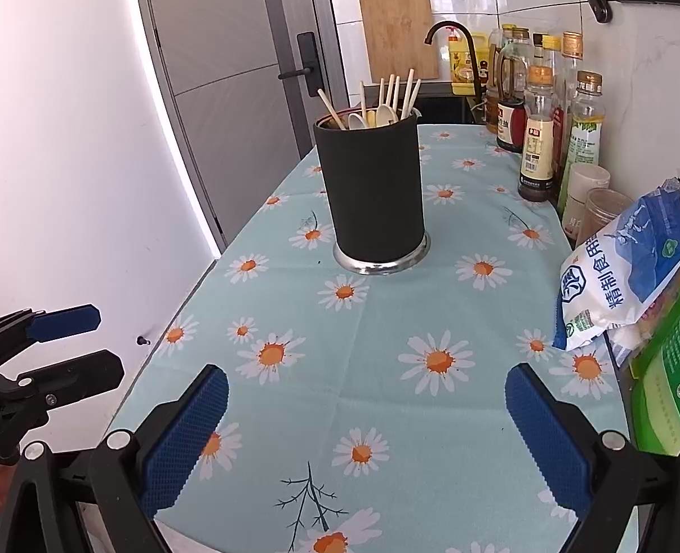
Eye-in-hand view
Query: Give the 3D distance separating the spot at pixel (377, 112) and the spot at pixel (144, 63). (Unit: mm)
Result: 1611
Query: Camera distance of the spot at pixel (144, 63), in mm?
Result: 1264
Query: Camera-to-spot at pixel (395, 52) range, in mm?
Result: 1057
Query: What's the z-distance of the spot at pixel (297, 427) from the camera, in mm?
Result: 258
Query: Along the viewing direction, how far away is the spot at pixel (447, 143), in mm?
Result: 672
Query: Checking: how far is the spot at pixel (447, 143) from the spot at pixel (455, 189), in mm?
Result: 226
